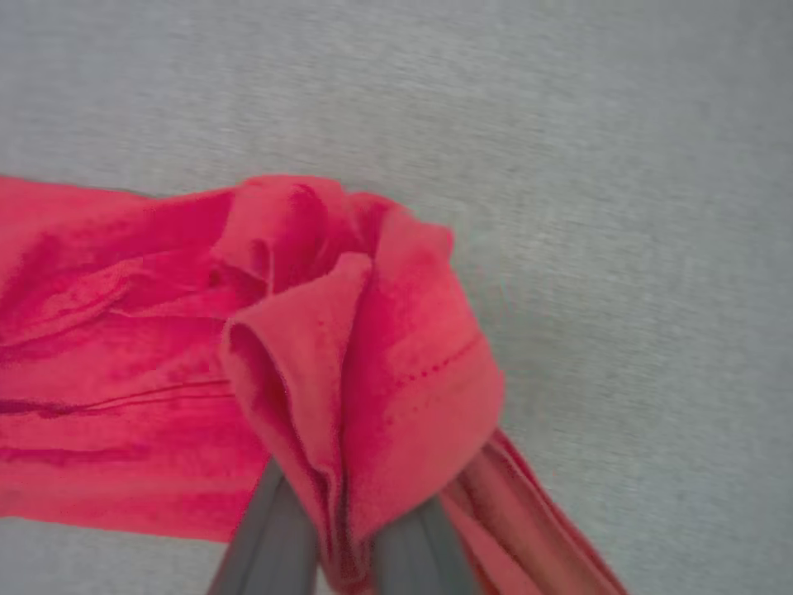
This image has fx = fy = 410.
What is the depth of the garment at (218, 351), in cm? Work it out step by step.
Real size ≈ 12.9 cm
Endpoints: (208, 538), (228, 188)
Size in the image = sqrt((228 - 208)^2 + (538 - 188)^2) = 351 px
Distance = focal length * real size / size in the image = 410 * 12.9 / 351 = 15.1 cm
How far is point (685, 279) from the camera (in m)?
0.162
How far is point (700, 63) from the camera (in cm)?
17.7
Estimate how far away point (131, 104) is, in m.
0.174
